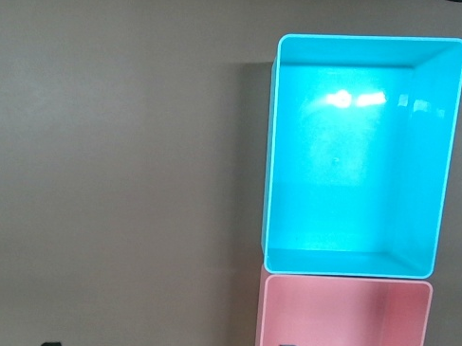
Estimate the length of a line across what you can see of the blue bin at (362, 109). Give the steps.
Actual size ≈ 32.2 cm
Edge pixels: (356, 275), (370, 37)
Apparent size = √((370 − 356)² + (275 − 37)²) = 238 px
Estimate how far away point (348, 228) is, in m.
0.609
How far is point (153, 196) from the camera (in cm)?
60.9
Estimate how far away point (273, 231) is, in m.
0.616
